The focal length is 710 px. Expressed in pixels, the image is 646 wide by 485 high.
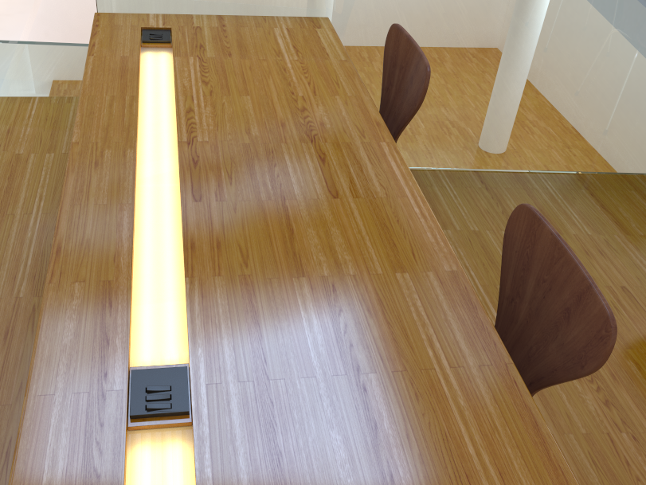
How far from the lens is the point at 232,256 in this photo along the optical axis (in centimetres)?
131

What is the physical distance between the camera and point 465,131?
276cm

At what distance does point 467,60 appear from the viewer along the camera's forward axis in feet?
8.48

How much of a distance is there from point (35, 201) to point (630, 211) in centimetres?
213

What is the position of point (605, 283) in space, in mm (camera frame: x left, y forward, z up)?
(-930, 2359, -137)

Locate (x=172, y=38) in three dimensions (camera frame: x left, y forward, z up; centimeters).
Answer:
(45, 212, 61)

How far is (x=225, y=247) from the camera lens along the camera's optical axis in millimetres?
1327

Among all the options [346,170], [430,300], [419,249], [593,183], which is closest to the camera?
[430,300]

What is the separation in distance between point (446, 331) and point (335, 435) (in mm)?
302

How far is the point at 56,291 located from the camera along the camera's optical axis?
1.18 metres

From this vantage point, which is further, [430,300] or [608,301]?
[608,301]

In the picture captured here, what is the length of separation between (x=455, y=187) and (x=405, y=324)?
1.64 metres

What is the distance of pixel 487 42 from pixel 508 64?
0.40ft

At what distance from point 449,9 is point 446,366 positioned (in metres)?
1.68

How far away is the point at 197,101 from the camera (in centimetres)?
180

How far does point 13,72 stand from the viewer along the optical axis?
7.94 ft

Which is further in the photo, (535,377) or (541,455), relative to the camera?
(535,377)

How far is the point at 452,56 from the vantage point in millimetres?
2569

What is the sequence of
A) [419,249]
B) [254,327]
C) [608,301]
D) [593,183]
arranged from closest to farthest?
[254,327] → [419,249] → [608,301] → [593,183]

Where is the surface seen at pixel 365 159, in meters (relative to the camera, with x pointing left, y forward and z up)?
(-0.10, 1.64, 0.19)

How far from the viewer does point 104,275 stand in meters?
1.23

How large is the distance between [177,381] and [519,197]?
198 centimetres

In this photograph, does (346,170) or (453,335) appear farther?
(346,170)
